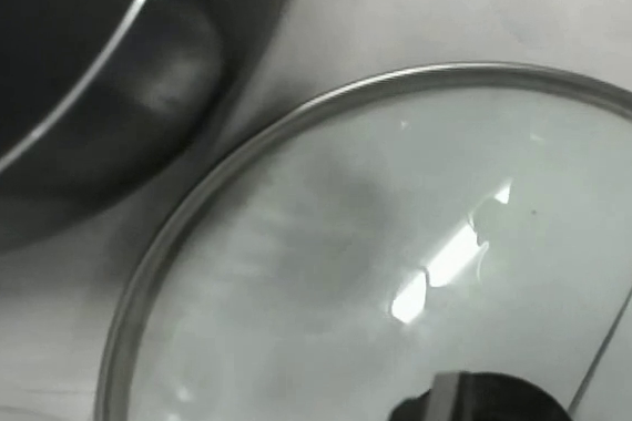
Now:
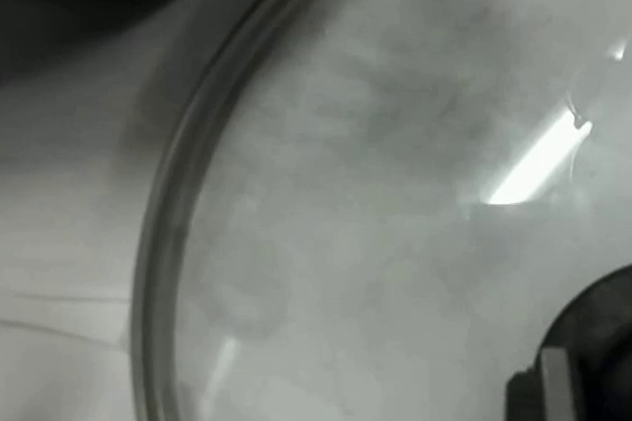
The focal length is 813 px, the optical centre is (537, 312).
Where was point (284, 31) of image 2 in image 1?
[218, 198]
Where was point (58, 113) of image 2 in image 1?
[46, 254]
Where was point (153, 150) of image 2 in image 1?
[118, 281]
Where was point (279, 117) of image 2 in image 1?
[213, 260]
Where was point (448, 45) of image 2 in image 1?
[339, 211]
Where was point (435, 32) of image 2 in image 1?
[329, 201]
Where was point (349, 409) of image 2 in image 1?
out of view
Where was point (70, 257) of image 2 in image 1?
[52, 359]
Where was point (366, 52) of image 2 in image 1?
[278, 214]
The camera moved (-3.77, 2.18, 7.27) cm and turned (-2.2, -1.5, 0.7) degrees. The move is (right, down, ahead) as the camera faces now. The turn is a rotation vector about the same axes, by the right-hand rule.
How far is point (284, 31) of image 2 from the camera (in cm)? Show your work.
Same point in image 1: (218, 198)
Lens distortion: small
Corrected for the turn = (218, 198) rotated by (2.2, 1.5, -0.7) degrees = (239, 171)
Disparity in y = 171 − 31 = 140 px
Pixels from centre = 171 − 312 = -141 px
Depth = (focal length × move down − pixels from centre × move ahead) ÷ disparity = (813 × 2.18 − (-141) × 7.27) ÷ 140 = (1772.34 − (-1025.07)) ÷ 140 = 2797.41 ÷ 140 = 20.0 cm
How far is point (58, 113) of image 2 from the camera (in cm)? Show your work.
Same point in image 1: (46, 254)
Lens distortion: small
Corrected for the turn = (46, 254) rotated by (2.2, 1.5, -0.7) degrees = (72, 229)
Disparity in y = 229 − 113 = 116 px
Pixels from centre = 229 − 312 = -83 px
Depth = (focal length × move down − pixels from centre × move ahead) ÷ disparity = (813 × 2.18 − (-83) × 7.27) ÷ 116 = (1772.34 − (-603.41)) ÷ 116 = 2375.75 ÷ 116 = 20.5 cm
